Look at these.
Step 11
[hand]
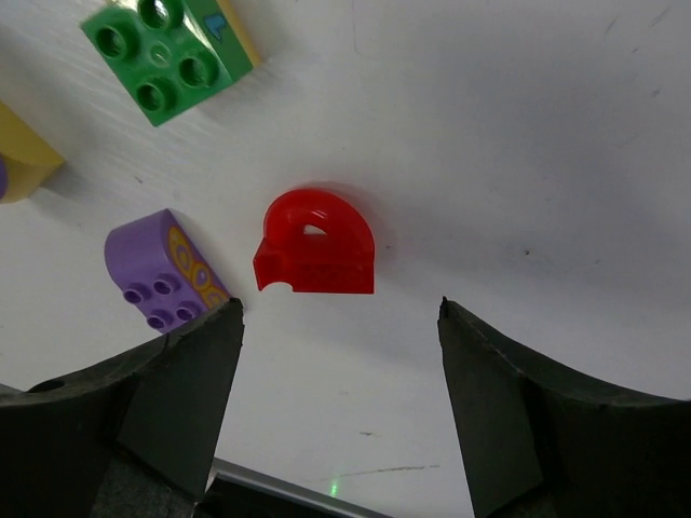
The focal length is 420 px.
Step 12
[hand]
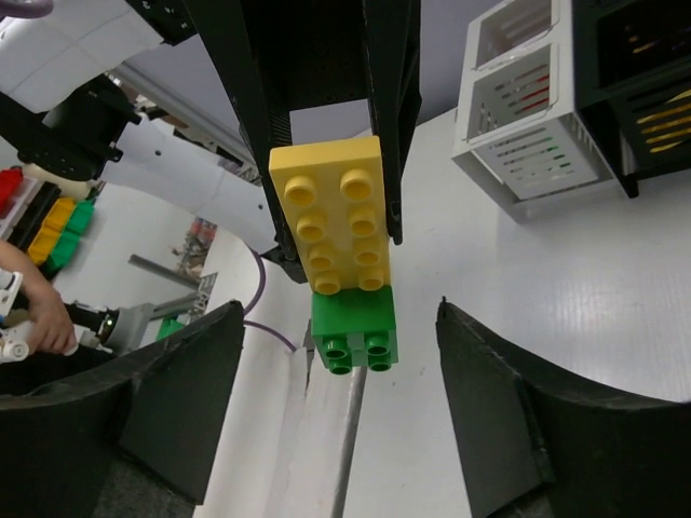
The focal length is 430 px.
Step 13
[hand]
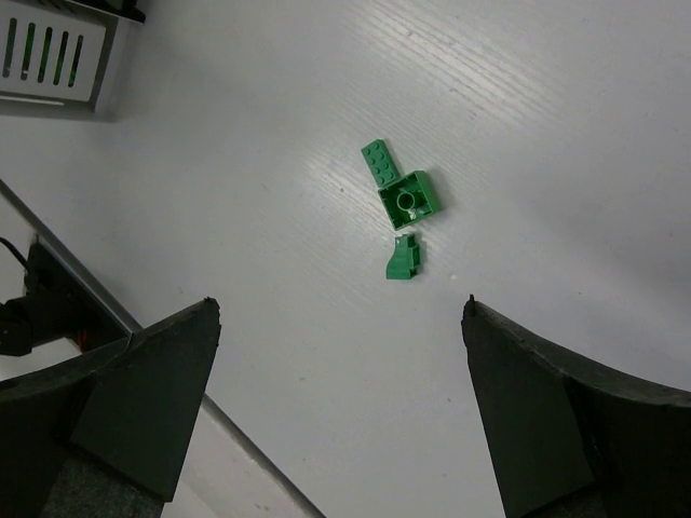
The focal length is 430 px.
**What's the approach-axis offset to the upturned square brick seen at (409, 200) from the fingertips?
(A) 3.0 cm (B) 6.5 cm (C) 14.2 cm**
(C) 14.2 cm

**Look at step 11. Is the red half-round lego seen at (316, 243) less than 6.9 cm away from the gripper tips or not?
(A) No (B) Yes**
(B) Yes

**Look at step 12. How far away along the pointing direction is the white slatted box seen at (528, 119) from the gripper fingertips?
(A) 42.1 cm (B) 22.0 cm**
(B) 22.0 cm

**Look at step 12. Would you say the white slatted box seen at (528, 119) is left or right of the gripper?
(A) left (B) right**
(B) right

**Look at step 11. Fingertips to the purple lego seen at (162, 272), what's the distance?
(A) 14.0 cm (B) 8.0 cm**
(B) 8.0 cm

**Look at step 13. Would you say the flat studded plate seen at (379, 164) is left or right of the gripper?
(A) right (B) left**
(A) right

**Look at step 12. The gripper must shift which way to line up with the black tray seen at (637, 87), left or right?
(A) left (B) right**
(B) right

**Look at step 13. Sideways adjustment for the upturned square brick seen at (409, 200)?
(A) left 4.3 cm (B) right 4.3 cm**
(B) right 4.3 cm

